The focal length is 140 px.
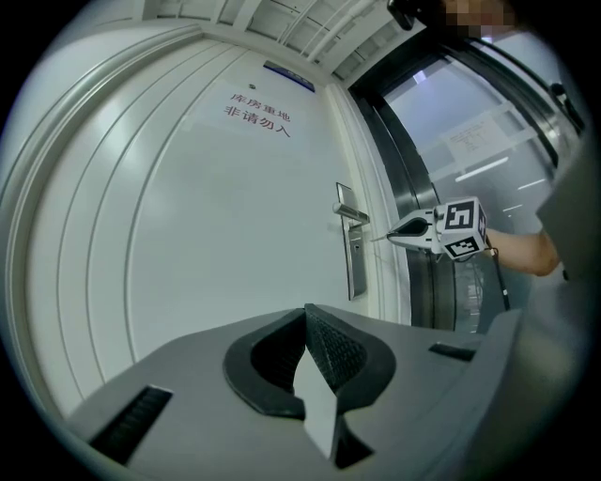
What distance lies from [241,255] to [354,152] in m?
0.538

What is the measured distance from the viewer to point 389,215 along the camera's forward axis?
17.60 inches

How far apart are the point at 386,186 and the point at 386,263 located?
401 mm

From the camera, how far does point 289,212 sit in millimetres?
292

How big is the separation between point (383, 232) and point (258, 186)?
388mm

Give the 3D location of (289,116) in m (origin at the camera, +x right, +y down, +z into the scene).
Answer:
(-0.040, -0.397, 0.374)

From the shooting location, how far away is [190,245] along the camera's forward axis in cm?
17.9

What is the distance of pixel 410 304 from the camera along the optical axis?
48.9 cm

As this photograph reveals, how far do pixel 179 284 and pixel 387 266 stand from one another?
0.491m

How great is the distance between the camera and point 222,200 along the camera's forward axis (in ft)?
0.720

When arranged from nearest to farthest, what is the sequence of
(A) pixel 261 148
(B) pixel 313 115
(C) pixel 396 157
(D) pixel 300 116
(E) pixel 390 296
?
1. (A) pixel 261 148
2. (E) pixel 390 296
3. (D) pixel 300 116
4. (B) pixel 313 115
5. (C) pixel 396 157

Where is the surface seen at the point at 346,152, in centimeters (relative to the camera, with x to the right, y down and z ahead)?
(17.8, -34.4, 49.8)

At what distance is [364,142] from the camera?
1.724 ft

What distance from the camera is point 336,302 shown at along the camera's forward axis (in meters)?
0.305

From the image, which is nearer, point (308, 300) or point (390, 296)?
point (308, 300)

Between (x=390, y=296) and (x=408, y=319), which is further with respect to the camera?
(x=408, y=319)

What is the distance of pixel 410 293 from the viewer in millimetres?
504

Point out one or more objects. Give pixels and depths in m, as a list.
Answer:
- lock plate (355, 269): 0.356 m
- key (378, 237): 0.407 m
